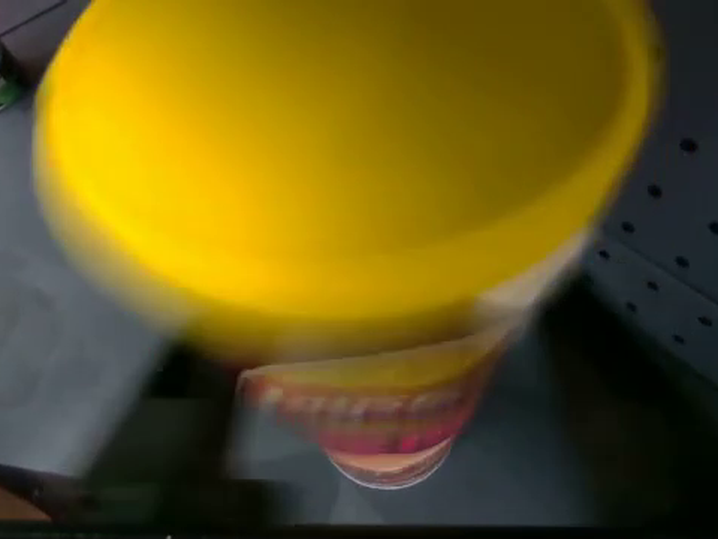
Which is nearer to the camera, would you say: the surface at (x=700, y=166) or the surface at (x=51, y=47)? surface at (x=700, y=166)
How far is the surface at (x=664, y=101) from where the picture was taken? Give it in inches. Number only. 6.5
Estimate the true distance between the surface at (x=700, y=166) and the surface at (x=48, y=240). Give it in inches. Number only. 13.2
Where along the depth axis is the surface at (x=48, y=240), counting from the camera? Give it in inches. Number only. 11.8
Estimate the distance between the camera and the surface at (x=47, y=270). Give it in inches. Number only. 11.4
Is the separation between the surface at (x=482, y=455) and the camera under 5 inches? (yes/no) No.
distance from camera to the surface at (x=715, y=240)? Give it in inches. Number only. 7.3
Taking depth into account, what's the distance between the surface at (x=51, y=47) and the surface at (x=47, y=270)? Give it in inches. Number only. 8.4
